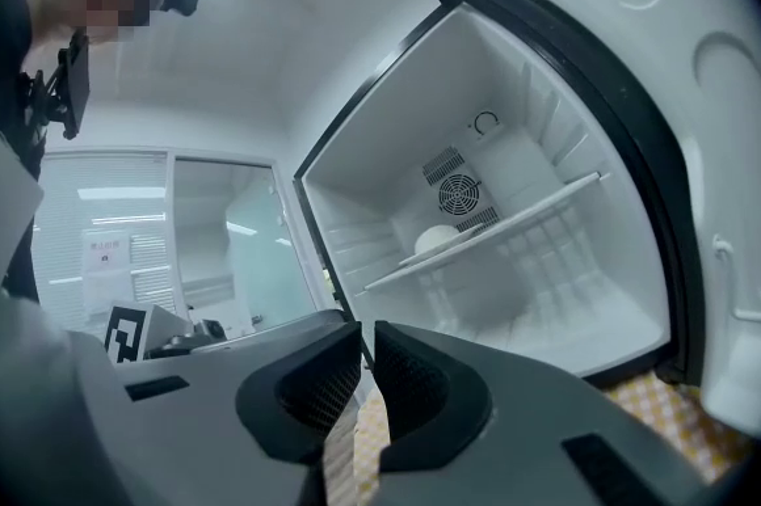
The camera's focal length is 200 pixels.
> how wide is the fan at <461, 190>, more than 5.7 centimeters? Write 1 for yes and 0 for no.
1
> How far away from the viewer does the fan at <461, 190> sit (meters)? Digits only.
0.362
